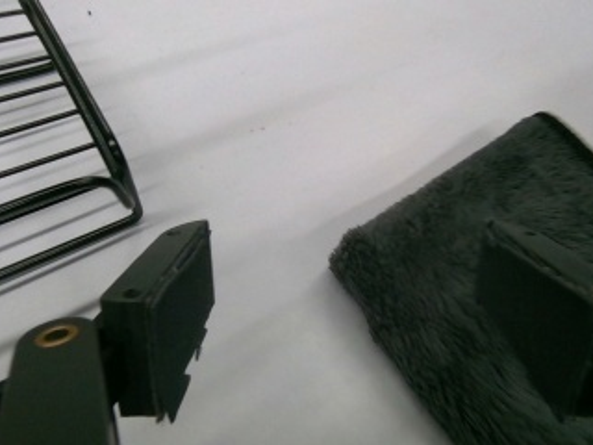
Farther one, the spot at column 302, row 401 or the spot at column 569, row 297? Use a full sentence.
From the camera's viewpoint, the farther of the spot at column 302, row 401 and the spot at column 569, row 297 is the spot at column 302, row 401.
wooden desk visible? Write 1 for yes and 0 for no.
0
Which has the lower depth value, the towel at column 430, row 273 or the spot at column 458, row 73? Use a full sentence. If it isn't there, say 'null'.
Between the towel at column 430, row 273 and the spot at column 458, row 73, the one closer to the camera is the towel at column 430, row 273.
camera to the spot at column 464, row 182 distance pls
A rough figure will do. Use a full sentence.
The depth of the spot at column 464, row 182 is 7 inches.
